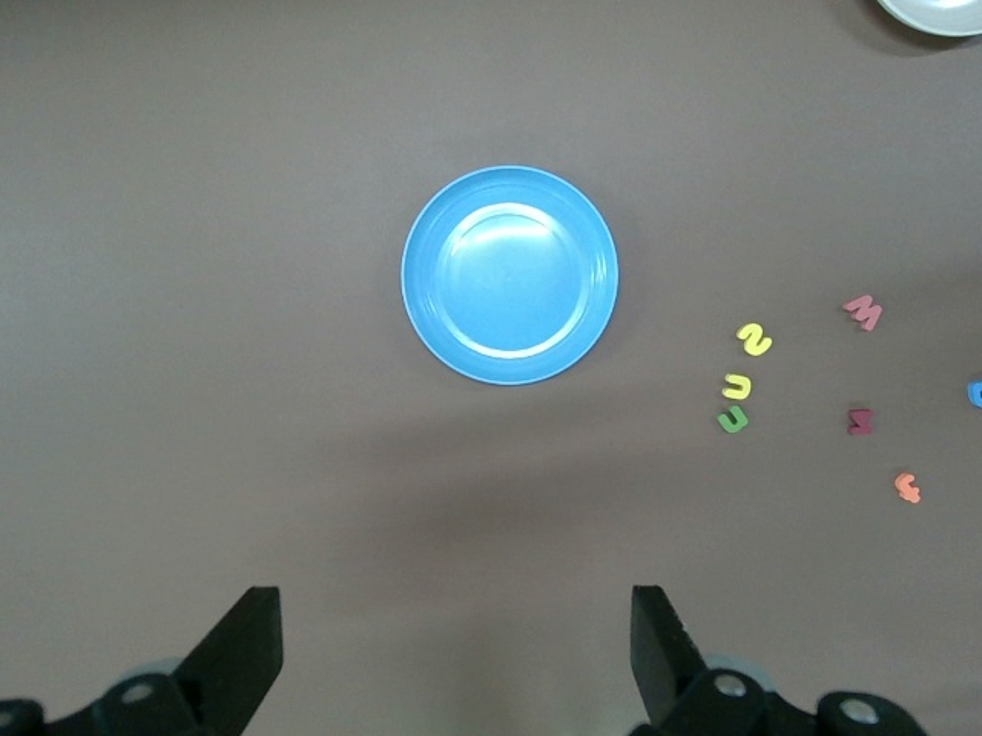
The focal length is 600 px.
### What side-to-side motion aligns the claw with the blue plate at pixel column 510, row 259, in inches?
right 0.9

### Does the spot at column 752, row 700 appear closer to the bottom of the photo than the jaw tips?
yes

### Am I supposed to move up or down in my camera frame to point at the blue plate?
up

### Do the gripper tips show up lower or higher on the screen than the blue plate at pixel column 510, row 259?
lower

